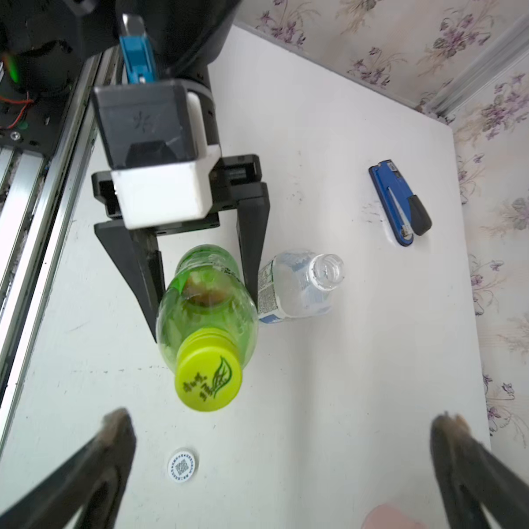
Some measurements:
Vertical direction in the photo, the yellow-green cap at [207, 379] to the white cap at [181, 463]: down.
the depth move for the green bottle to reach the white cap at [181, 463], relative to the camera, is farther
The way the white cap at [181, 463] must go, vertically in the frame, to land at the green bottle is up.
